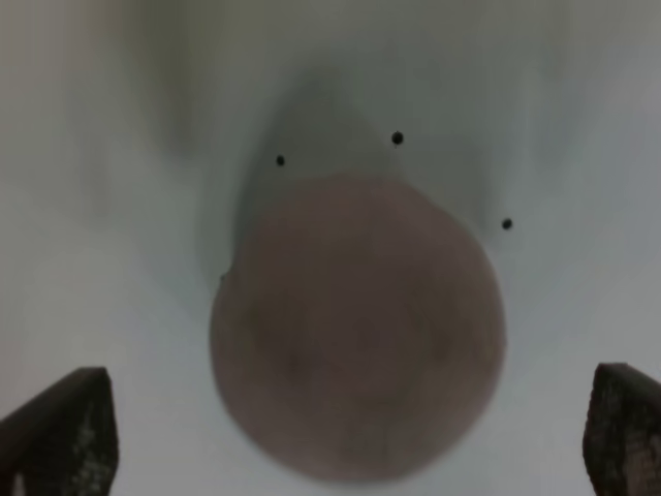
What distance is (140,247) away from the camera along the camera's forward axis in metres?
0.16

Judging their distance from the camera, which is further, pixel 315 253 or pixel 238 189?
pixel 238 189

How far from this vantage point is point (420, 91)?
0.502 ft

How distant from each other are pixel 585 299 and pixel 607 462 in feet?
0.20

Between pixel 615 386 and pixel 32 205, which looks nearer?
pixel 615 386

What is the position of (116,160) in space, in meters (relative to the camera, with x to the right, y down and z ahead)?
(-0.054, -0.022, 0.159)

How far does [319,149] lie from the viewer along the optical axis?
0.514 ft

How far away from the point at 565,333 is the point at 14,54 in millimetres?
154

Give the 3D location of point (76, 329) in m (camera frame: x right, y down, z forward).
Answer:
(-0.067, 0.021, 0.167)

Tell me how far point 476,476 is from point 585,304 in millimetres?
55

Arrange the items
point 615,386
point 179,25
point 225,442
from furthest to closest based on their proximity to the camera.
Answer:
point 225,442
point 179,25
point 615,386

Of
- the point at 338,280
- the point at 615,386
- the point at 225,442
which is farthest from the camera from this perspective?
the point at 225,442

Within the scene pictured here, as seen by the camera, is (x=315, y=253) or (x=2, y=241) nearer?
(x=315, y=253)

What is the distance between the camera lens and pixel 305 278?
5.12 inches

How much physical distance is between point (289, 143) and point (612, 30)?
3.18 inches

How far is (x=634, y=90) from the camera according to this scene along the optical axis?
15.1 centimetres

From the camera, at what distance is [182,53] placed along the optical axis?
0.503 feet

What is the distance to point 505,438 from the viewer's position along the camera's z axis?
16.9 cm

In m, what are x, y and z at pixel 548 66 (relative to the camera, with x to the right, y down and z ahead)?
(0.051, -0.043, 0.151)

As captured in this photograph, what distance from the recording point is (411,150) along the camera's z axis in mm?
156

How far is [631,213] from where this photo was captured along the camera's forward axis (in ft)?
0.51

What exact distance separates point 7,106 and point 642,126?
0.508ft

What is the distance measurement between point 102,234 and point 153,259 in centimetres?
1.4
